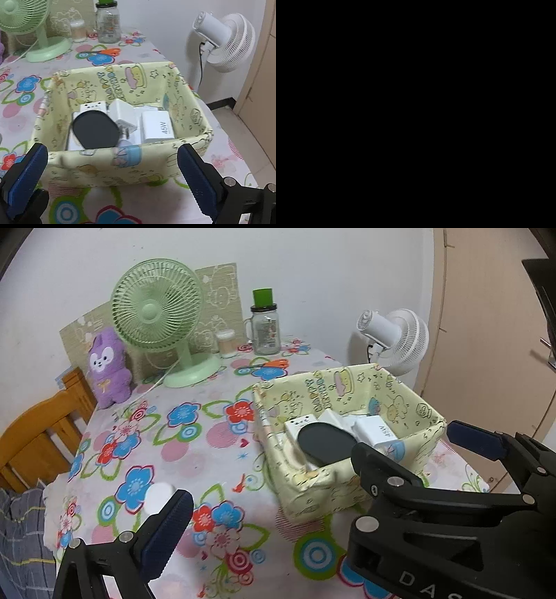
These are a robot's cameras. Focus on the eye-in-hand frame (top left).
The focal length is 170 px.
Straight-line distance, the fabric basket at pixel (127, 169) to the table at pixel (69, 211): 113 mm.
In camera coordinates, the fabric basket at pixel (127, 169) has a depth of 169 mm.
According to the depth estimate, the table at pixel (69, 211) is 192 mm from the camera.
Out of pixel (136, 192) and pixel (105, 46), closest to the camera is pixel (136, 192).
